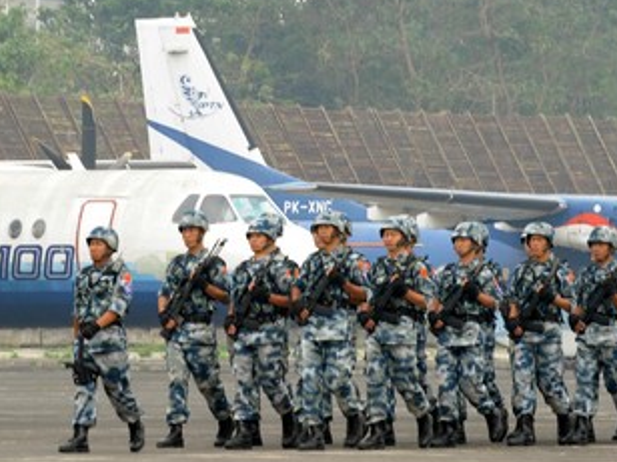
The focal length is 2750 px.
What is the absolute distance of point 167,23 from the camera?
54249 millimetres

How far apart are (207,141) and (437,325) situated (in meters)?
29.2

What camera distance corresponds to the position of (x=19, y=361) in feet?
175

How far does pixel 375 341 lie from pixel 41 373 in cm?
2136

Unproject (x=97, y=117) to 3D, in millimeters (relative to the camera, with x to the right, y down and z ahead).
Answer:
(-5801, -3134, 75446)

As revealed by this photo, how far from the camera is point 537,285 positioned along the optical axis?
25.2 meters

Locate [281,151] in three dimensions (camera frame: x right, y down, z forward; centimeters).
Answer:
(-78, -230, 7895)

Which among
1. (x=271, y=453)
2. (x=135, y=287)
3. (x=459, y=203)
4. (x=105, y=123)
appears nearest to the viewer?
(x=271, y=453)

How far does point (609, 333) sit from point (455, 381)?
5.40ft

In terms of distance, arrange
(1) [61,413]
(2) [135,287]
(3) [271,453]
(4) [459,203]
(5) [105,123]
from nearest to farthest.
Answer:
1. (3) [271,453]
2. (1) [61,413]
3. (2) [135,287]
4. (4) [459,203]
5. (5) [105,123]

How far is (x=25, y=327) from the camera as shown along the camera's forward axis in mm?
43750

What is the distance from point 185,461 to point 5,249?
21330mm

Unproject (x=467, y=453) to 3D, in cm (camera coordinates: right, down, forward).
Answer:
(139, 194, 2393)

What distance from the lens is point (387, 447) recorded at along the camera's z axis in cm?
2467

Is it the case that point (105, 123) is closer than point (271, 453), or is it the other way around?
point (271, 453)

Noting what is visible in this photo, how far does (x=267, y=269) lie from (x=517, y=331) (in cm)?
271

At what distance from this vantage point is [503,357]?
63424 mm

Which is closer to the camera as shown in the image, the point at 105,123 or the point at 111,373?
the point at 111,373

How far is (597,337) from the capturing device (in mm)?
25596

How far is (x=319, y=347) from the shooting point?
2397 centimetres

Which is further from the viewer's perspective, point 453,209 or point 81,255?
point 453,209

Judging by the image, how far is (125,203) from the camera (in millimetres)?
42506

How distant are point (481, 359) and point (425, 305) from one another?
3.06ft
